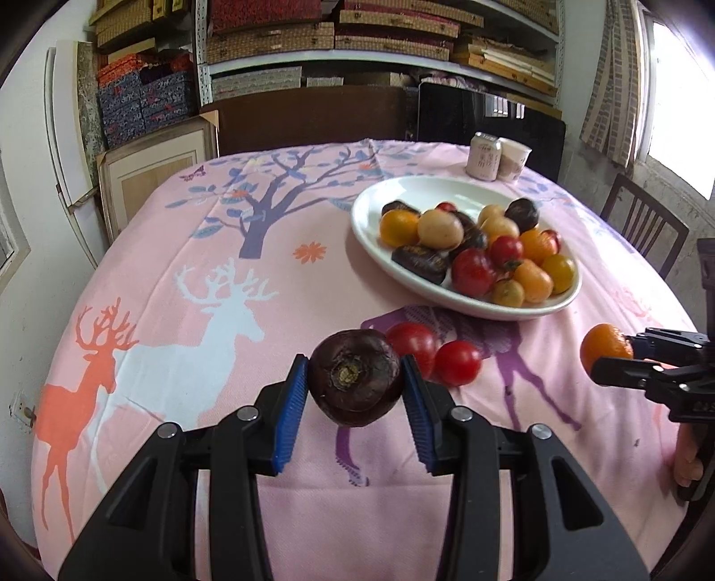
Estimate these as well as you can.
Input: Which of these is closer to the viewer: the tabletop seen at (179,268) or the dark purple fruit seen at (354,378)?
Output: The dark purple fruit.
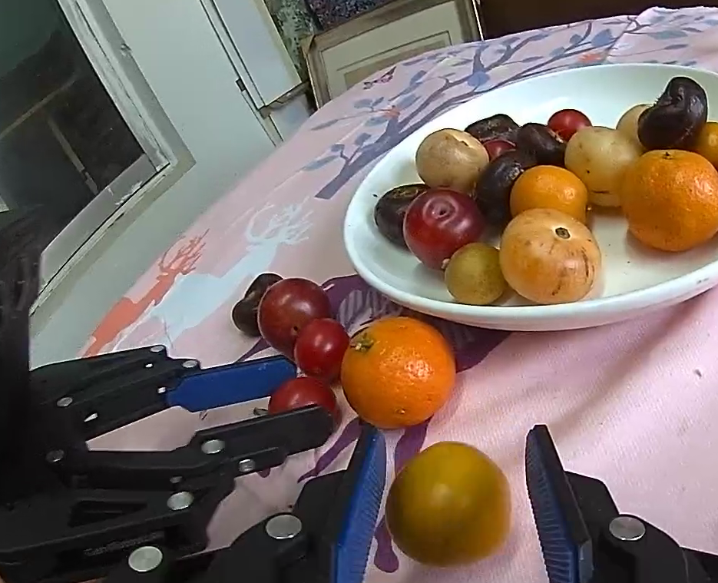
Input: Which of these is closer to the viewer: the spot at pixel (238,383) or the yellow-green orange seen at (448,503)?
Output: The yellow-green orange seen at (448,503).
